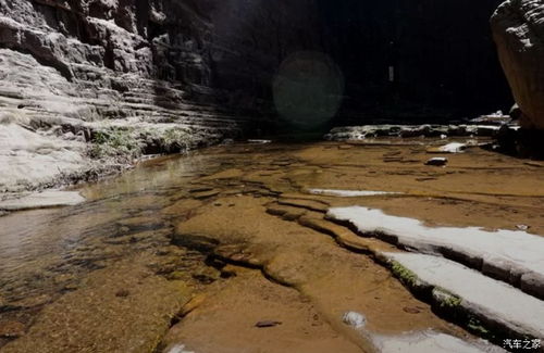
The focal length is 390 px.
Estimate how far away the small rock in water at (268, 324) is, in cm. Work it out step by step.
Edge pixels: (254, 325), (282, 323)
Physical size ≈ 16.2 cm
Apparent size = √((282 − 254)² + (325 − 323)²) = 28 px
Depth = focal length × physical size ÷ apparent size = 390 × 16.2 ÷ 28 = 225.6 cm
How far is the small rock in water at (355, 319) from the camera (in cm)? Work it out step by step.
Edge pixels: (343, 315), (366, 323)
Physical size ≈ 13.9 cm
Apparent size = √((366 − 343)² + (323 − 315)²) = 24 px
Depth = focal length × physical size ÷ apparent size = 390 × 13.9 ÷ 24 = 225.9 cm
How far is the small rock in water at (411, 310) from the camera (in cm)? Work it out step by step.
Edge pixels: (402, 309), (421, 311)
Physical size ≈ 10.9 cm
Apparent size = √((421 − 402)² + (311 − 309)²) = 19 px
Depth = focal length × physical size ÷ apparent size = 390 × 10.9 ÷ 19 = 223.7 cm
